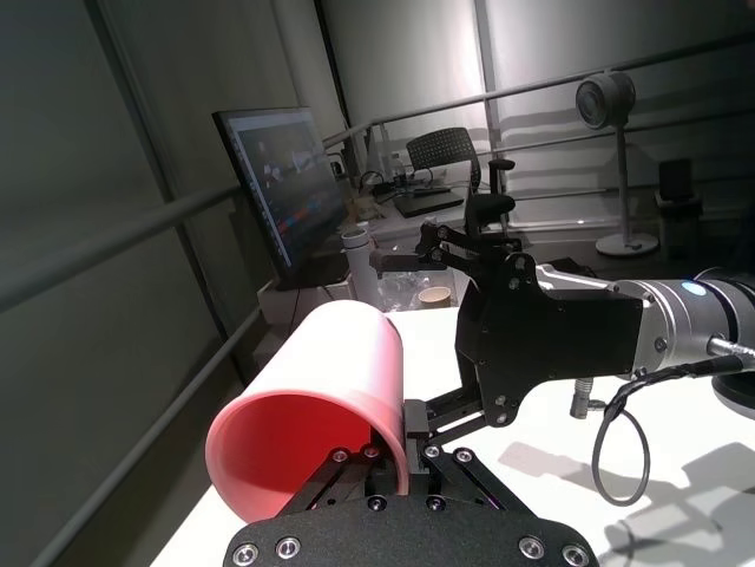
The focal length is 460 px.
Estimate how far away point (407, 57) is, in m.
2.864
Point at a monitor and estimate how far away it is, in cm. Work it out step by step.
Pixel: (274, 147)
Edge pixels: (260, 110), (316, 247)
Span in the image = √((316 - 260)² + (247 - 110)²) = 148 px
Actual span ≈ 36.1 cm
Depth = focal length · actual span / span in the image = 460 · 36.1 / 148 = 112.2 cm
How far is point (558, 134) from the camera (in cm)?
282.2
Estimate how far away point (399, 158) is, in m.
3.163
